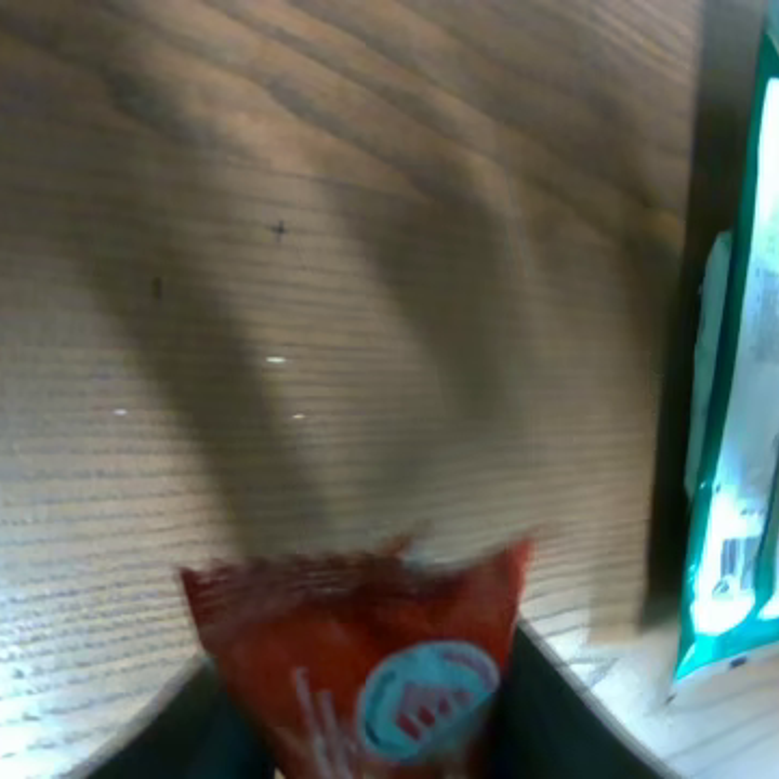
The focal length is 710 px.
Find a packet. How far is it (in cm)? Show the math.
Position in the image: (353, 639)
Edges: (224, 677), (507, 658)
Apparent span = sqrt((507 - 224)^2 + (677 - 658)^2) = 284 px
True span ≈ 2.9 cm
Distance from the camera = focal length * true span / apparent span = 710 * 2.9 / 284 = 7.2 cm
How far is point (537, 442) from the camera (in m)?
0.27
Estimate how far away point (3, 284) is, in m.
0.15
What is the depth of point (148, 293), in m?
0.17
